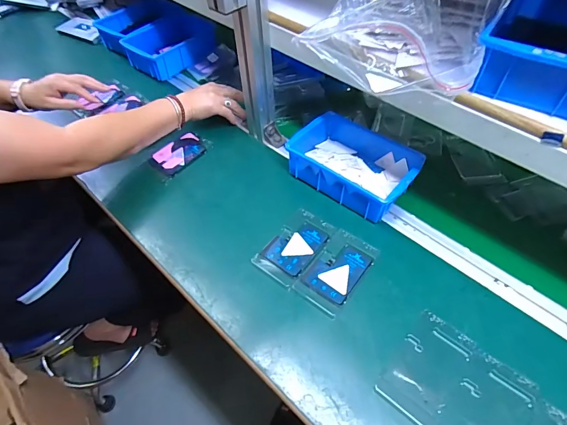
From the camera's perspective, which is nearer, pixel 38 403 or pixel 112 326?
pixel 38 403

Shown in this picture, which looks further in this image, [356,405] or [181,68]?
[181,68]

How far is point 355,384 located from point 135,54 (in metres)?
0.808

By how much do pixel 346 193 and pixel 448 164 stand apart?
0.222 meters

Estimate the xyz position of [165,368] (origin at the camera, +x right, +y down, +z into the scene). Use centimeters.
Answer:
(-38.7, 51.4, 117.7)

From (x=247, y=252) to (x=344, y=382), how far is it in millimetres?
237

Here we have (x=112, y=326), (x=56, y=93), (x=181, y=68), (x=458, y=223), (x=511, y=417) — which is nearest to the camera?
(x=511, y=417)

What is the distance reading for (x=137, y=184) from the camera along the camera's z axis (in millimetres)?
634

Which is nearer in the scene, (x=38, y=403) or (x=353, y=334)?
(x=353, y=334)

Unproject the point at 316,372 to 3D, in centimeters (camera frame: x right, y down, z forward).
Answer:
(4.1, 20.1, 44.8)

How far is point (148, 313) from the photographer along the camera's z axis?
3.458ft

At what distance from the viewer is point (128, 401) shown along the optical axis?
1111 millimetres

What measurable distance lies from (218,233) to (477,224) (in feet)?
1.399

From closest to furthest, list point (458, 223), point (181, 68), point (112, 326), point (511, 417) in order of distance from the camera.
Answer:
point (511, 417), point (458, 223), point (181, 68), point (112, 326)

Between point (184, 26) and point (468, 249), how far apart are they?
0.845 meters

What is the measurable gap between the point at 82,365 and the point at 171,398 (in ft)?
1.006

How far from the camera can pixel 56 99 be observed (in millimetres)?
658

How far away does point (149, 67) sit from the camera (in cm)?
80.1

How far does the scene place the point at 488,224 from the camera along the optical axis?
0.580 metres

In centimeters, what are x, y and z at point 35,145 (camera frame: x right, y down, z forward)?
(-34.6, -9.3, 49.8)

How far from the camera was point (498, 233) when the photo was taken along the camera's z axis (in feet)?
1.871

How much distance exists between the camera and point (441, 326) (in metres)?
0.463

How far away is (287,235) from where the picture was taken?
1.847ft
